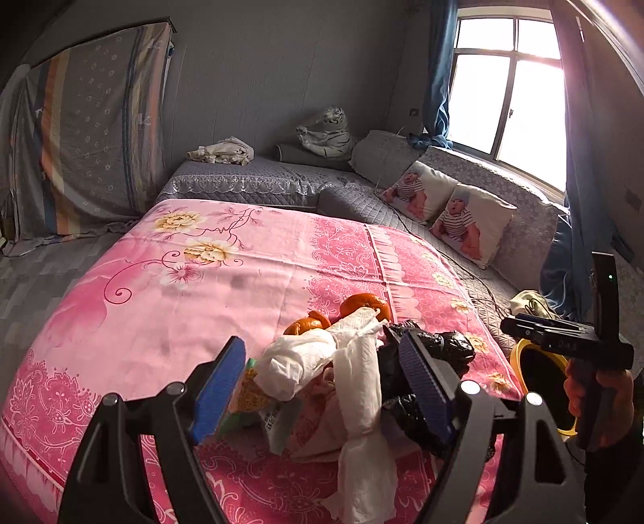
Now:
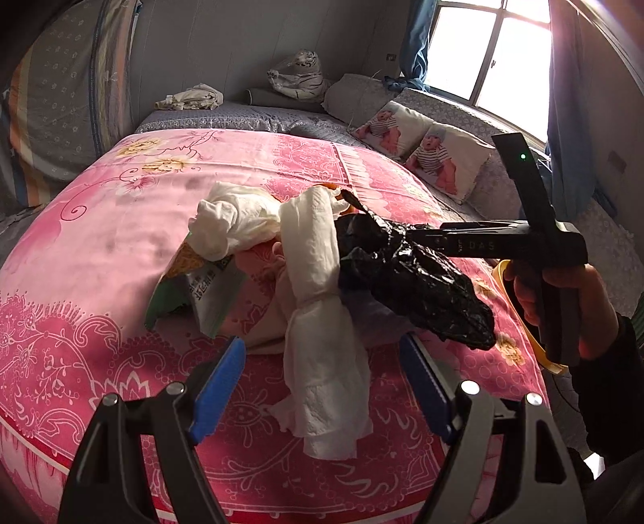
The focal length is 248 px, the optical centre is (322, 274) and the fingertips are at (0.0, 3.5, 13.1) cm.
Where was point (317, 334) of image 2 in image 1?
[363, 462]
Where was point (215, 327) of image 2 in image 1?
[281, 447]
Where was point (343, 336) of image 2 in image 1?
[381, 460]
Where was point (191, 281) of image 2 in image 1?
[263, 418]
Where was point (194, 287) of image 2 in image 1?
[265, 422]
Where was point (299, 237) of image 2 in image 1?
[351, 388]
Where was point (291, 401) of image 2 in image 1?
[340, 501]
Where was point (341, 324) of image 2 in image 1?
[381, 452]
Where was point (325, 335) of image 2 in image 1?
[368, 462]
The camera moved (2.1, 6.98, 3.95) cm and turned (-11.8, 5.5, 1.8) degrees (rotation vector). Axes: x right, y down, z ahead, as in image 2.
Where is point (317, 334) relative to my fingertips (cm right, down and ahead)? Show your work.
In image 1: (363, 462)
Lens distortion: too large to triangulate
Estimated depth ≈ 12.2 cm
Right of the camera = (x - centre x) * depth / focal length = (317 - 322) * 12.2 / 248 = -0.2 cm
Down from the camera = (y - centre y) * depth / focal length = (334 - 274) * 12.2 / 248 = 3.0 cm
Offset = (right, down, depth) - fingertips = (-0.2, 3.0, 12.2) - (0.0, 3.5, 13.1) = (-0.2, -0.5, -0.9) cm
If I closed now, would that point be between the fingertips? yes
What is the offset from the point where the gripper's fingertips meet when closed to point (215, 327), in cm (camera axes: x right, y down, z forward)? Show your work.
In image 1: (281, 447)
Lens distortion: too large to triangulate
Estimated depth ≈ 14.3 cm
Right of the camera ≈ -6.7 cm
Down from the camera ≈ 3.3 cm
Offset = (right, down, depth) - fingertips = (-6.7, 3.3, 14.3) - (0.0, 3.5, 13.1) = (-6.7, -0.2, 1.2) cm
If I closed now, would that point be between the fingertips? no
